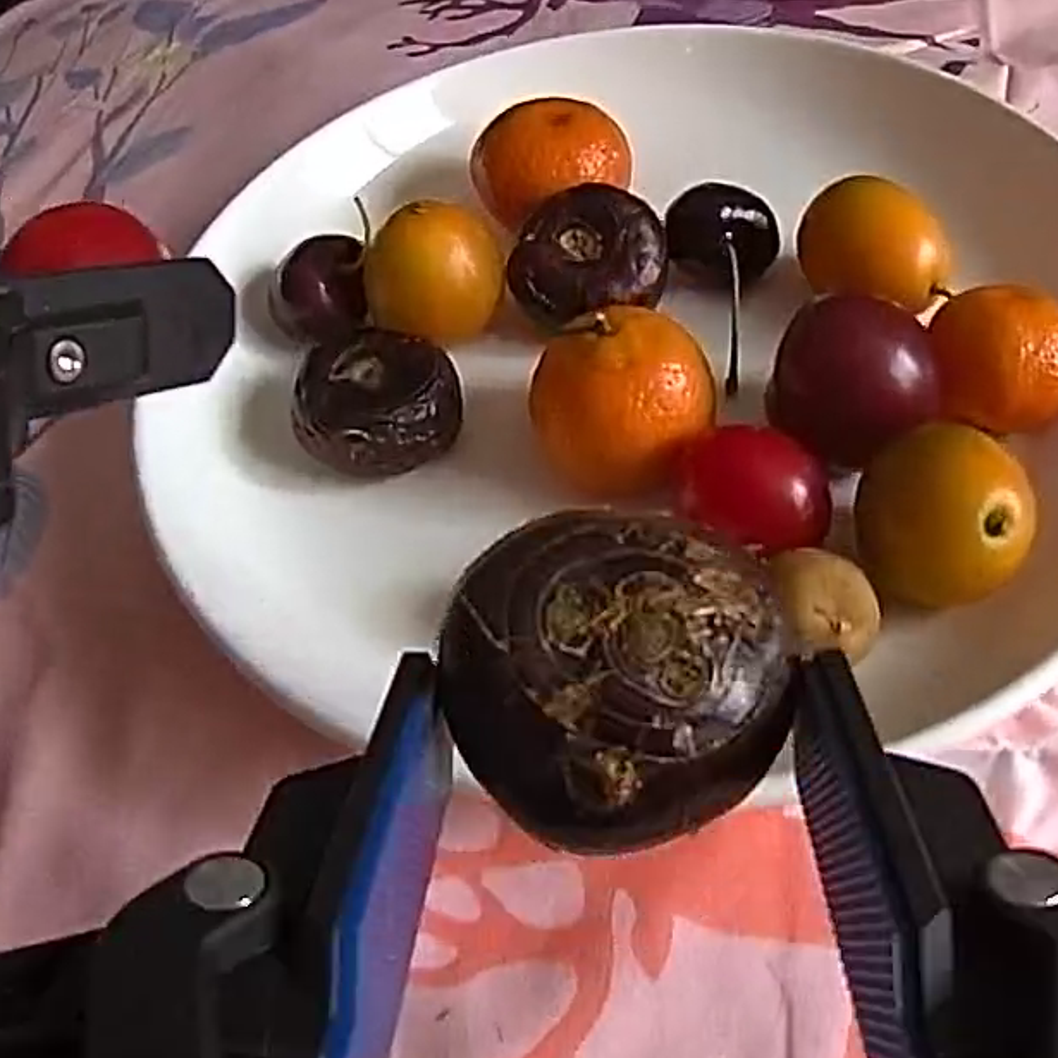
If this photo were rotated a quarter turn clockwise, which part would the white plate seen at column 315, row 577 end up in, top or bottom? Top
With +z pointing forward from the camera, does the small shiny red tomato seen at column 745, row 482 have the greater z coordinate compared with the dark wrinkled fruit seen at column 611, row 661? Yes
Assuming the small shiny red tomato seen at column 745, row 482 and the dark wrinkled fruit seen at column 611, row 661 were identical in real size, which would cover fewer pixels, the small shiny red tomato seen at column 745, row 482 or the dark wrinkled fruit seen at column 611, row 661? The small shiny red tomato
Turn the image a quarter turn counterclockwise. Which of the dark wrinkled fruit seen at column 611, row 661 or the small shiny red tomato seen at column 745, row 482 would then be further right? The dark wrinkled fruit
